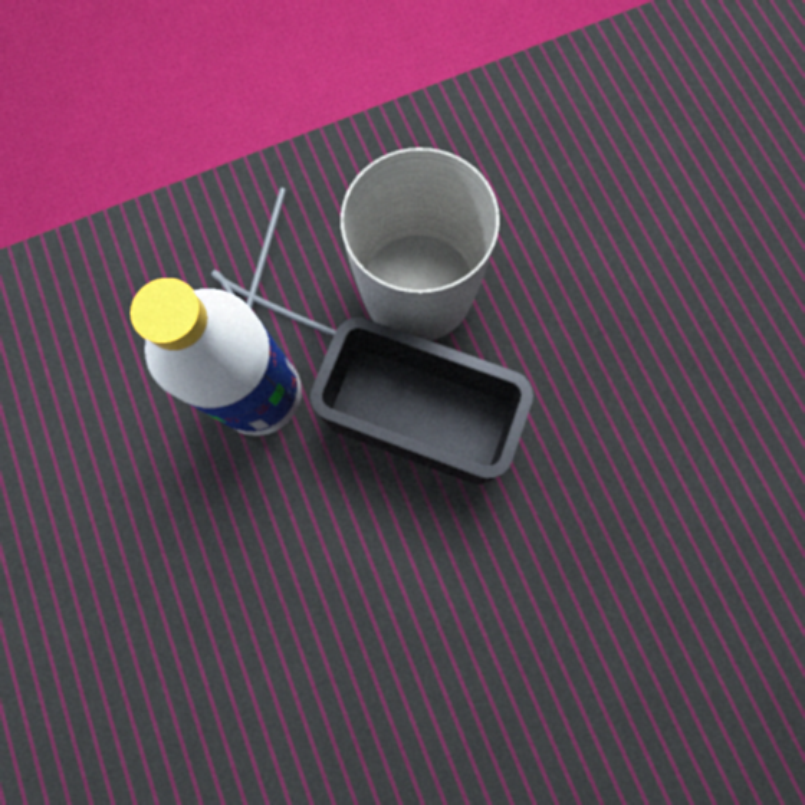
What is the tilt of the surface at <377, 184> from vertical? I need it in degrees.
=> approximately 1°
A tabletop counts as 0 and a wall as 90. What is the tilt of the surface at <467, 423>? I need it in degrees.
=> approximately 0°
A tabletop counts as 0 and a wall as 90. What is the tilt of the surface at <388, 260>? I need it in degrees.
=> approximately 0°
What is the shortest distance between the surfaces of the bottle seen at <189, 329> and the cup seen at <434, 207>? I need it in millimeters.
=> approximately 63 mm
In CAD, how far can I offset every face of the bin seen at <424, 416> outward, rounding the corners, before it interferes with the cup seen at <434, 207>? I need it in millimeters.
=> approximately 8 mm
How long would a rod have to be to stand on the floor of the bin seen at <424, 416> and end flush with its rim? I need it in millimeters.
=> approximately 50 mm
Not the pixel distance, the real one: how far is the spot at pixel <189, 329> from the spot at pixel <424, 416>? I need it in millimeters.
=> approximately 191 mm
